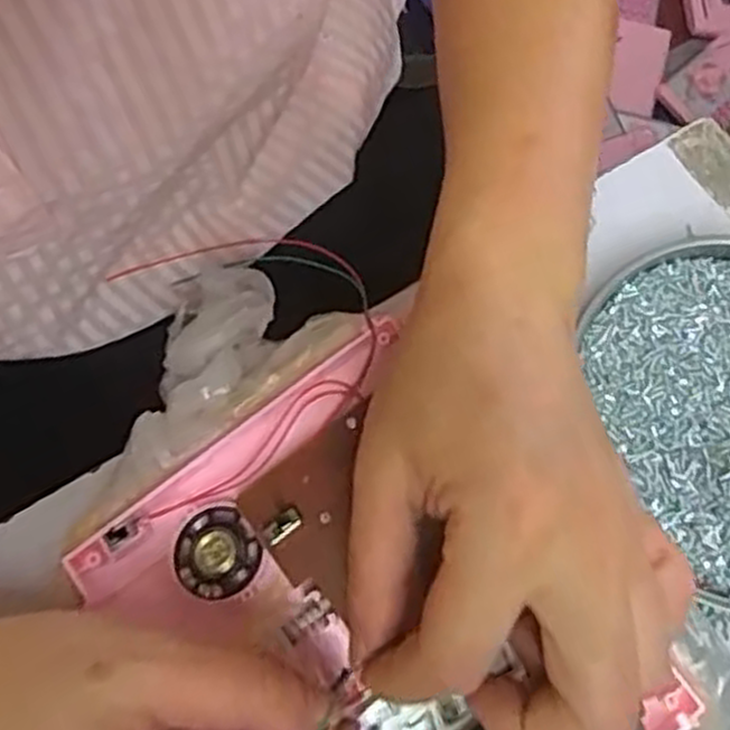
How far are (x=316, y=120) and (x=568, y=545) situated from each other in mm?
221

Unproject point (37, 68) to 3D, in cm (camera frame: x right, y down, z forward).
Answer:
(-8.9, -8.2, 23.3)

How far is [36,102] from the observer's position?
24.2 cm

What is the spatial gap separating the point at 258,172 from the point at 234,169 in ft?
0.080

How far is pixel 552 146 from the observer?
0.280 m

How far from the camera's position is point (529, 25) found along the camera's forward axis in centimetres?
28.6

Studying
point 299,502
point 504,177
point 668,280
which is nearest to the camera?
point 504,177

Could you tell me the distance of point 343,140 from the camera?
36.9 cm

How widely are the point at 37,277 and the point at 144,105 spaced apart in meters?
0.081

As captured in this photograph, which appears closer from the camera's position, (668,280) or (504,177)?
(504,177)

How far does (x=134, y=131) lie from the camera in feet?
0.878

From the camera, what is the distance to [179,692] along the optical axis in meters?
0.239

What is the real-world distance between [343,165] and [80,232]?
121 mm

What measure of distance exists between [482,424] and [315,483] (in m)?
0.086

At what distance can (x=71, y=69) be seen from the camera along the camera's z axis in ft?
0.777

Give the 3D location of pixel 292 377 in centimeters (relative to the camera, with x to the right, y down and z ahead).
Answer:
(-2.5, 0.3, 31.2)

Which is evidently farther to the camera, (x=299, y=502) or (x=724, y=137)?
(x=724, y=137)

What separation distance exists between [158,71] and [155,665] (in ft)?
0.543

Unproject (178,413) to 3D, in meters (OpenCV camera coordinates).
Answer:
(-0.064, 0.015, 0.314)

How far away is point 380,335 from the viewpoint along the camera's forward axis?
310 millimetres

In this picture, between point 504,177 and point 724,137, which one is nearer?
point 504,177

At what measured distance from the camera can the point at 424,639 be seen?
236mm

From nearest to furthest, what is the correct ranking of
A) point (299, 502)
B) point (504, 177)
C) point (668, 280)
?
point (504, 177), point (299, 502), point (668, 280)
